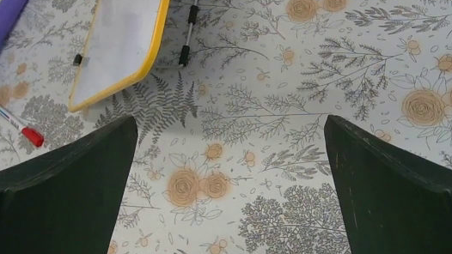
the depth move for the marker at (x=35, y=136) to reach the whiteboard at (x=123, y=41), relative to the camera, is closer
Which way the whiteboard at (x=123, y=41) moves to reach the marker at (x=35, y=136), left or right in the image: left.
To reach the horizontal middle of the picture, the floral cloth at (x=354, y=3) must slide left.
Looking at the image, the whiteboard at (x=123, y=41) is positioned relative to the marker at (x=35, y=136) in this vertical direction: up.
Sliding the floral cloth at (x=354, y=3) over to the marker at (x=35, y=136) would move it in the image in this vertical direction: down.
